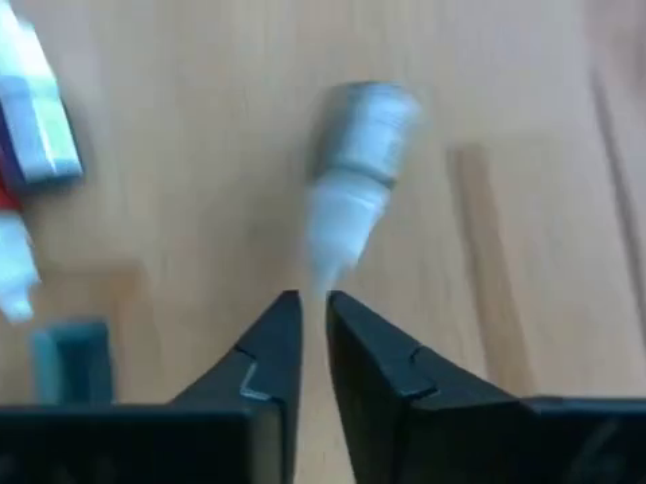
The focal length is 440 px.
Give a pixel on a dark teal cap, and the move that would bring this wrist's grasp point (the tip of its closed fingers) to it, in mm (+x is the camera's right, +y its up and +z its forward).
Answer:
[73, 362], offset (-61, -11, -8)

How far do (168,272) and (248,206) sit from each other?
1.11 inches

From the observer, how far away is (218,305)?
118 mm

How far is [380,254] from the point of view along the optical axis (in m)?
0.121

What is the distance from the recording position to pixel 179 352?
0.385 ft

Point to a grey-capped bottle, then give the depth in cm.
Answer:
(361, 135), 11.4 cm

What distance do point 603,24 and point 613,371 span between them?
95 mm

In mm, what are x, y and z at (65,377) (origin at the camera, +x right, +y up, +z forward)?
(-63, -33, 101)

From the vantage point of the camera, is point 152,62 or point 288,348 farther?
point 152,62

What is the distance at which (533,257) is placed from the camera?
125 millimetres

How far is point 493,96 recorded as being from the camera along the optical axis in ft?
0.404

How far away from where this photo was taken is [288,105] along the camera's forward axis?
0.119 meters

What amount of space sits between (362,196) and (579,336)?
0.072m

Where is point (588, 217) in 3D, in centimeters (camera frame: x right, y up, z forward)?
(7.2, 0.7, 12.6)

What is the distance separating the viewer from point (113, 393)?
11.3 centimetres

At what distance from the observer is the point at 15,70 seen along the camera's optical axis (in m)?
0.098

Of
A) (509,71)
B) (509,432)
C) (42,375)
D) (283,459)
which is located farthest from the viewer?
(509,71)

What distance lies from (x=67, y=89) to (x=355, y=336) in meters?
0.102

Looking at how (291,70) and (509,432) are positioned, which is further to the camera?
(291,70)
